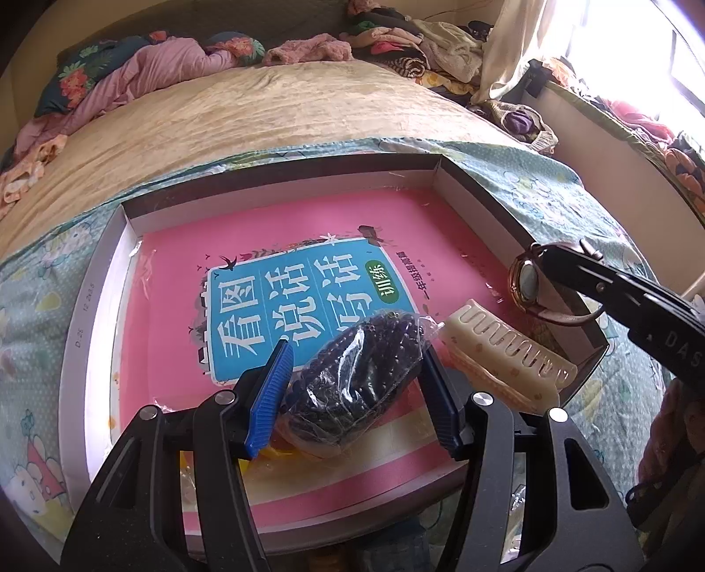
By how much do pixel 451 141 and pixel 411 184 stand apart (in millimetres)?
177

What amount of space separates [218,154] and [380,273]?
0.854 feet

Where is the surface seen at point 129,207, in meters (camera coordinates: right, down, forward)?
(-0.184, -0.061, 0.163)

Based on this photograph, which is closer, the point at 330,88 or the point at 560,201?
the point at 560,201

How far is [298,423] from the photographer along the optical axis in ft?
0.280

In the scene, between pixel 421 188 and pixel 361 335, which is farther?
pixel 421 188

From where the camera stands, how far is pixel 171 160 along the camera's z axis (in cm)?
27.4

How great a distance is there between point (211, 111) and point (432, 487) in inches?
24.27

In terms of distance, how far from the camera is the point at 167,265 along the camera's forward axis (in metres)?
0.165

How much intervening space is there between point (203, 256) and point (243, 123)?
30.4 centimetres

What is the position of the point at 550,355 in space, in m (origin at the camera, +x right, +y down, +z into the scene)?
(0.092, 0.035, 0.098)

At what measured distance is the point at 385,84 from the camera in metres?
0.636

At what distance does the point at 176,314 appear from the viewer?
0.467ft

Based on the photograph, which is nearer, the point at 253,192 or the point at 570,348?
the point at 570,348

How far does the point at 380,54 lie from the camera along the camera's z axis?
42.38 inches

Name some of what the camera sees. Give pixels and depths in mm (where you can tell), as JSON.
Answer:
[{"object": "box", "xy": [102, 282]}, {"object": "bag", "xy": [357, 387], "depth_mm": 91}]

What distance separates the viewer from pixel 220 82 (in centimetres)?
64.3

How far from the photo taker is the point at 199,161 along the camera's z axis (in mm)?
267
